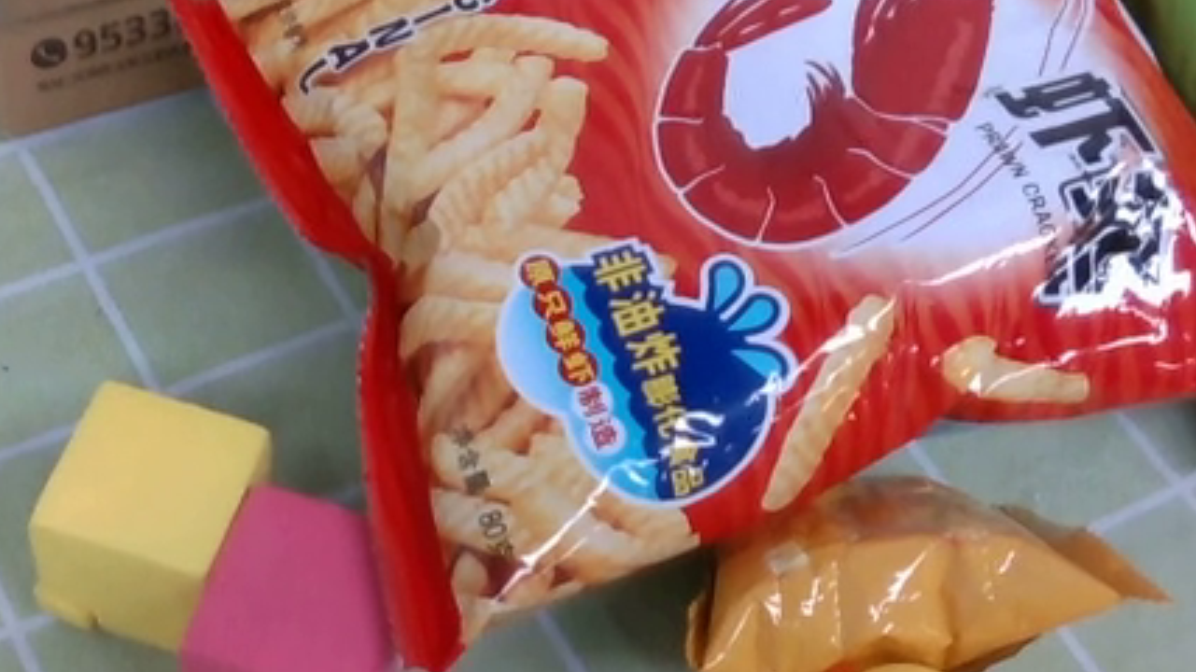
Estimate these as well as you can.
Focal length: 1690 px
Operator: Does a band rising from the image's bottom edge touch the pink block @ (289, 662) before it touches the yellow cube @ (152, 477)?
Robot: yes
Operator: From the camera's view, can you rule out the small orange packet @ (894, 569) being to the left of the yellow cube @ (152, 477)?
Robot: yes
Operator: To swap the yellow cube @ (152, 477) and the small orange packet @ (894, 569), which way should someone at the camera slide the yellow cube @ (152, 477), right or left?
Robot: right
